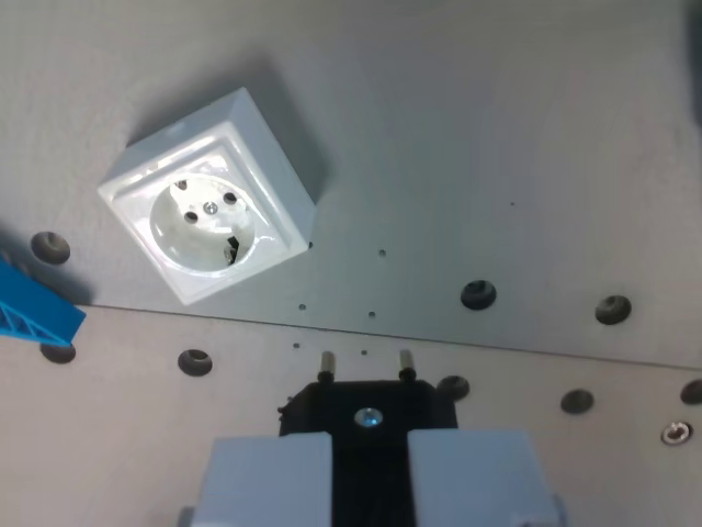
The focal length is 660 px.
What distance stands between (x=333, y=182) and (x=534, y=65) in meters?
0.099

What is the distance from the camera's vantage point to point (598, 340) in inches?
13.87

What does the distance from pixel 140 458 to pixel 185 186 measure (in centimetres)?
19.4

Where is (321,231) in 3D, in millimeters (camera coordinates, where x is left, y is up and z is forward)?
(15, 17, 319)

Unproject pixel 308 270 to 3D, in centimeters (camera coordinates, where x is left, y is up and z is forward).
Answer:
(2.2, -0.1, 32.9)

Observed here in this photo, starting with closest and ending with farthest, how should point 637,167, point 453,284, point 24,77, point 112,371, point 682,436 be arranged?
1. point 24,77
2. point 637,167
3. point 453,284
4. point 112,371
5. point 682,436

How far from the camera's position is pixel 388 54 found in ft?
0.922

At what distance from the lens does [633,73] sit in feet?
0.943

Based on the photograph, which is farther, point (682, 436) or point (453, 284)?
point (682, 436)

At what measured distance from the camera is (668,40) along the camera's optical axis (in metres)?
0.282

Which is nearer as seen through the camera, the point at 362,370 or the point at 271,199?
the point at 271,199

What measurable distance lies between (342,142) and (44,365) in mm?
196

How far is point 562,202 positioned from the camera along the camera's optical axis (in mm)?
315

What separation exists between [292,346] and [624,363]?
17.6 cm

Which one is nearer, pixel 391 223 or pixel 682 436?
pixel 391 223

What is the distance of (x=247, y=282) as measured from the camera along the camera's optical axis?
1.086ft

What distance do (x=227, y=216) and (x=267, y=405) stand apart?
0.130m

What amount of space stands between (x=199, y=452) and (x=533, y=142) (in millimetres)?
246

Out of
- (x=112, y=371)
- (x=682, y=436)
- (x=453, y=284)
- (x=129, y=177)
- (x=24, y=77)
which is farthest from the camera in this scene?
(x=682, y=436)

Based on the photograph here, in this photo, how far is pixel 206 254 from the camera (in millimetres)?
277

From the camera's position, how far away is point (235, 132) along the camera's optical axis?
0.819 ft

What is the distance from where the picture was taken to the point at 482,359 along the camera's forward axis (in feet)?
1.169

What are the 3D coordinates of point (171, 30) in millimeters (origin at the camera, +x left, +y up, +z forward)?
(74, 96, 275)
